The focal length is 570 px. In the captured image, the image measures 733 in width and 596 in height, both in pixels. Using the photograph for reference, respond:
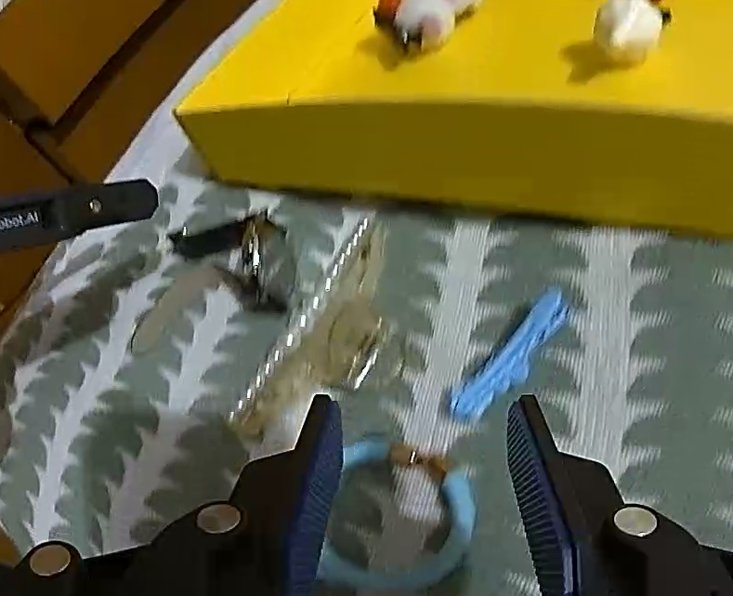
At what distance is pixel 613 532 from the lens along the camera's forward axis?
0.07 metres

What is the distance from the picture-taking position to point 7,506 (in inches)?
10.28

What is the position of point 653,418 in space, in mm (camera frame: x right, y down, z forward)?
(95, 42, 172)

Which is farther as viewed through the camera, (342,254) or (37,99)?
(37,99)

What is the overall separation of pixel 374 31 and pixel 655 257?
0.872 ft

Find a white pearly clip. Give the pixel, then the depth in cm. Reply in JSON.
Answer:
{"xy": [622, 29], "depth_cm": 22.3}

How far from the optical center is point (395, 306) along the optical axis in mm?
247

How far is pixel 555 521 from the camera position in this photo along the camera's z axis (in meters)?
0.08

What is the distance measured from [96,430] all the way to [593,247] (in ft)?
0.82

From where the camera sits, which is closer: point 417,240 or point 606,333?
point 606,333

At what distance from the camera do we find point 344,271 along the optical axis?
244mm

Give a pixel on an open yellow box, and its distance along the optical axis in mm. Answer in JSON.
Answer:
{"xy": [522, 164], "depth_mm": 204}

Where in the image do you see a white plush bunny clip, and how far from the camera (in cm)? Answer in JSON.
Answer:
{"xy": [424, 11], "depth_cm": 30.3}

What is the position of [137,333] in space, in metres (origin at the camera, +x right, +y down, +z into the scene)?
(-0.125, 0.020, 0.298)

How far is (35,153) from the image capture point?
993 mm

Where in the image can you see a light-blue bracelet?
[429, 527]

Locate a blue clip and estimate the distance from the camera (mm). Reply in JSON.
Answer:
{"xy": [512, 354], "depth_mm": 201}

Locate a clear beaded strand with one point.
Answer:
(326, 324)

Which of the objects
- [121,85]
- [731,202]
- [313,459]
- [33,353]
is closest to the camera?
[313,459]

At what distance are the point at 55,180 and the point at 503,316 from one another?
111.9cm

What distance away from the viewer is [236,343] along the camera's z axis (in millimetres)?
273

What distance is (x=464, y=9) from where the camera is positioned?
0.34 meters

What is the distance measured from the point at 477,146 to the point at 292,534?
0.540 ft
